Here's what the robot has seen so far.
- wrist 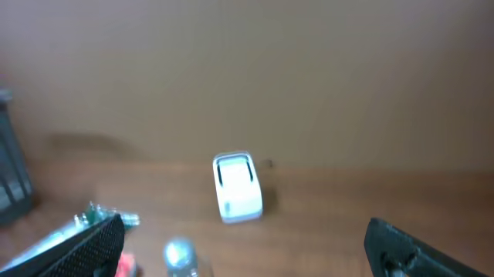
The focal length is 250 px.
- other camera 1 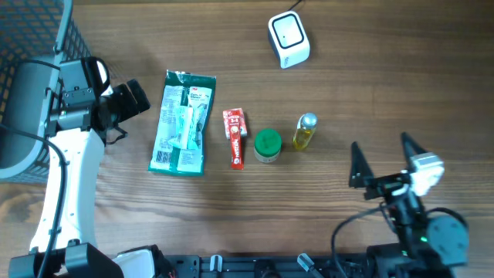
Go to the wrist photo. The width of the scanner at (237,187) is 0.091 m.
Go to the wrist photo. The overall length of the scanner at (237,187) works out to 0.153 m.
